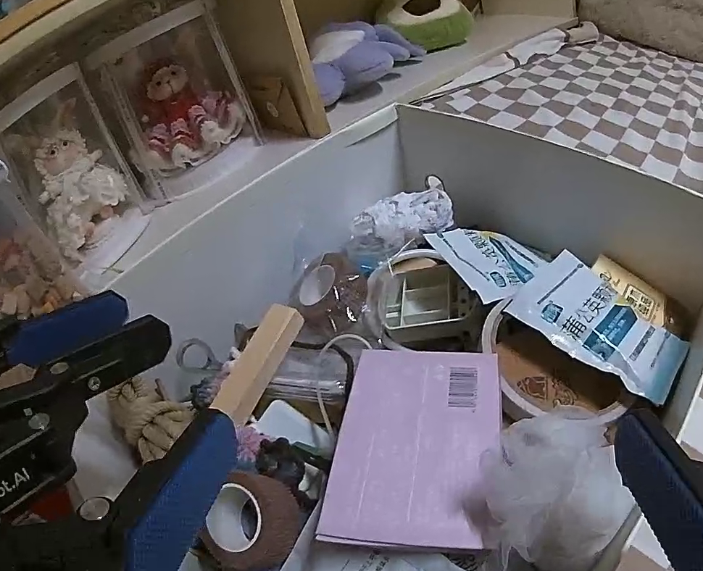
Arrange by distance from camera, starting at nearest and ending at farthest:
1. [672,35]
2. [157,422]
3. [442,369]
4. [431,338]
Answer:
[442,369], [157,422], [431,338], [672,35]

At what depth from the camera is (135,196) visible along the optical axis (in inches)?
19.16

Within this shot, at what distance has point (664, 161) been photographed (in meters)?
0.398

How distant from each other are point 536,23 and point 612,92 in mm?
350

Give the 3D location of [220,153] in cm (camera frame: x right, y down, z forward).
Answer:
(-16.7, -16.2, 52.5)

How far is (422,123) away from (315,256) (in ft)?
0.422

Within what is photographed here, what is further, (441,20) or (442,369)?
(441,20)

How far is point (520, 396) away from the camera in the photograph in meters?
0.188

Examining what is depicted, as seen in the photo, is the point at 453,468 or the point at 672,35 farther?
the point at 672,35

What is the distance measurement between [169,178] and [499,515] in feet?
1.676

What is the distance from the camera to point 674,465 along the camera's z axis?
6.9 cm

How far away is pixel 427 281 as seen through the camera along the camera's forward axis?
28.1 centimetres

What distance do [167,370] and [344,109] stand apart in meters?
0.438

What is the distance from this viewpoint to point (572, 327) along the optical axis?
20.4 cm

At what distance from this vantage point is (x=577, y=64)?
607mm

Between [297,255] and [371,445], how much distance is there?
18.0 centimetres

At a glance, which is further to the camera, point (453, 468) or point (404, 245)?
point (404, 245)

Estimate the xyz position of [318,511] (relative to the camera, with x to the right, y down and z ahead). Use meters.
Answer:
(-0.016, 0.092, 0.167)

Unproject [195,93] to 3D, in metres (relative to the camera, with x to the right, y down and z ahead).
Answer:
(-0.207, -0.239, 0.510)

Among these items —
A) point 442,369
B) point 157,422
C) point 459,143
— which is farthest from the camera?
point 459,143

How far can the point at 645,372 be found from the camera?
0.181m

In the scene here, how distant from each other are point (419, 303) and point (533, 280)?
0.073m

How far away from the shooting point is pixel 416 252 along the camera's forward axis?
29.8 centimetres
